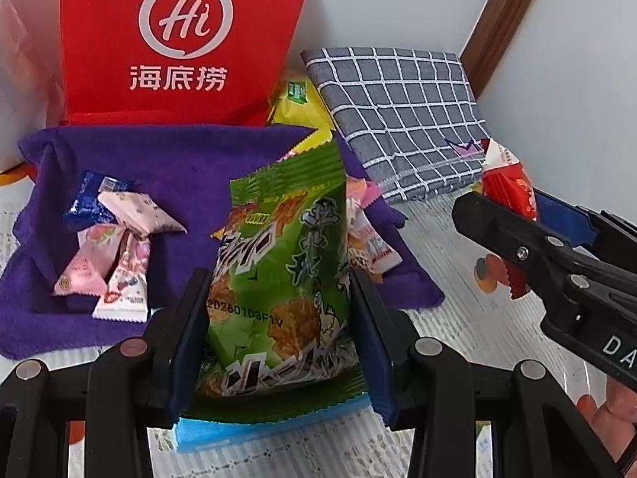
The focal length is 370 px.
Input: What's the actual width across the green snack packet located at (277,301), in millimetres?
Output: 40 mm
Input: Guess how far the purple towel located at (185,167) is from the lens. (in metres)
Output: 0.367 m
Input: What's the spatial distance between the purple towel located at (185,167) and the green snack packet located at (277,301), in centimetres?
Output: 29.6 cm
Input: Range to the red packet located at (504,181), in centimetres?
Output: 13.2 cm
